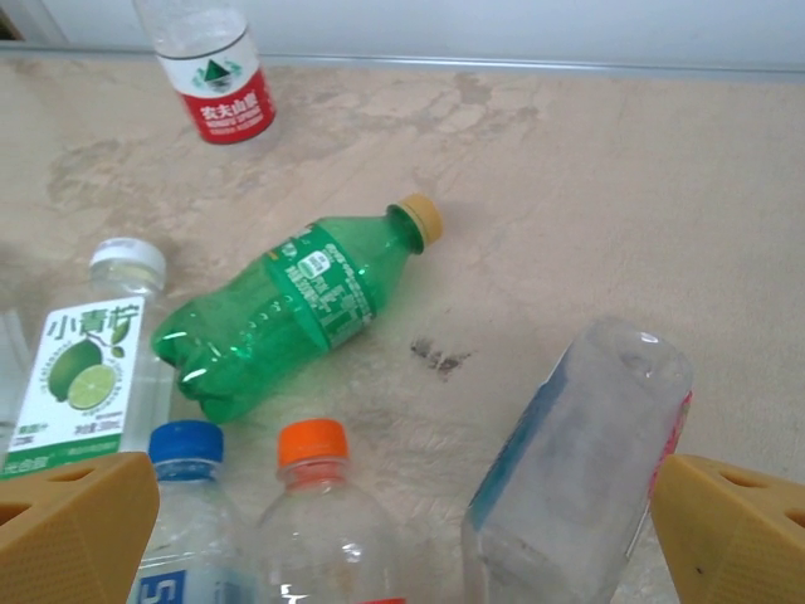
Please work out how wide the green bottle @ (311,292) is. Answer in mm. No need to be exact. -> roughly 57 mm
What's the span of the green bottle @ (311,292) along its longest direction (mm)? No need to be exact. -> roughly 157 mm
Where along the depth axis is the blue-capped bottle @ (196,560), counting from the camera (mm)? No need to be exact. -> roughly 178 mm
